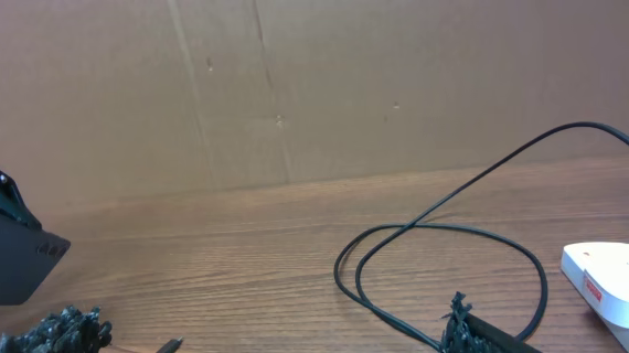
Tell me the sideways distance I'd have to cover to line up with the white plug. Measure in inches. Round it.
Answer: Right by 10 inches
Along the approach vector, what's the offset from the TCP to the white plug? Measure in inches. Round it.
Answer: 7 inches
